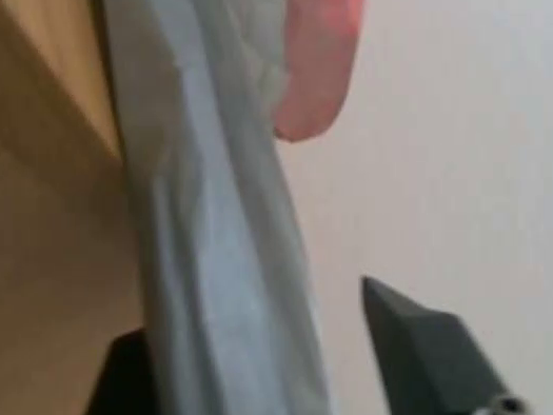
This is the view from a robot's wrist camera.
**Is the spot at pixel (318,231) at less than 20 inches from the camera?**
Yes

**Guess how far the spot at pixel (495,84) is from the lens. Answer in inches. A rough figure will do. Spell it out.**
Fifteen inches

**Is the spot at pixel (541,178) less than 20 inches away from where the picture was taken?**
Yes

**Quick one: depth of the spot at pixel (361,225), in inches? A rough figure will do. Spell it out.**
Fifteen inches

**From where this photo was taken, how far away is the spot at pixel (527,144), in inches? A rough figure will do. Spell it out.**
Fifteen inches

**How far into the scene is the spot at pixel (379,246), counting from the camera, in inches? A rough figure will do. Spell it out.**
Fifteen inches

